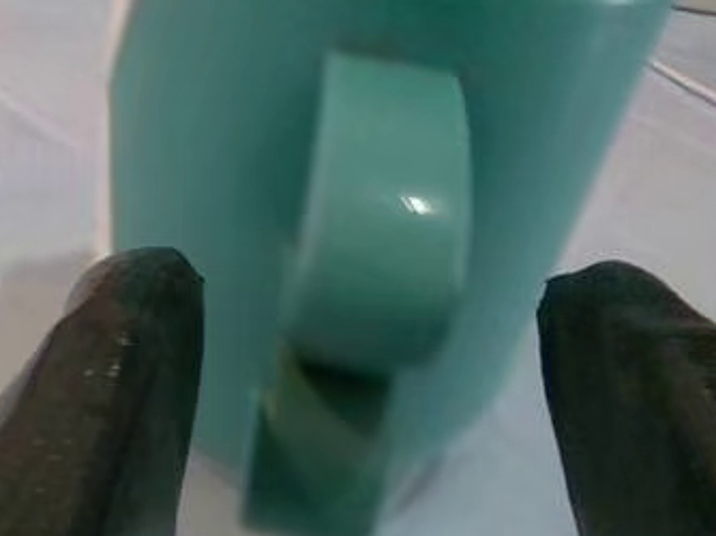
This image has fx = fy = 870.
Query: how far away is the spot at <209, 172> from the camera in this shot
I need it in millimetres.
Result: Roughly 114 mm from the viewpoint.
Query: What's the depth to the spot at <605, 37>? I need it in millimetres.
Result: Its depth is about 109 mm.
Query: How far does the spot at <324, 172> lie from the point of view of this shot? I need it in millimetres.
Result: The spot at <324, 172> sits about 88 mm away.
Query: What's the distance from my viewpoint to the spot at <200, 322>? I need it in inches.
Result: The camera is 3.7 in from the spot at <200, 322>.
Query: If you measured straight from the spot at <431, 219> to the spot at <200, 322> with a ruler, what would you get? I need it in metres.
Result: They're about 0.028 m apart.
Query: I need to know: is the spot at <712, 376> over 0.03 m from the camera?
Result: Yes
